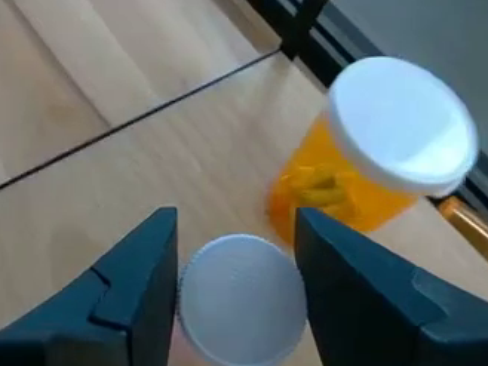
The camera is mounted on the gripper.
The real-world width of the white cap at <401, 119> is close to 1.8 inches.
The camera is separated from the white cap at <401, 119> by 5.6 inches.
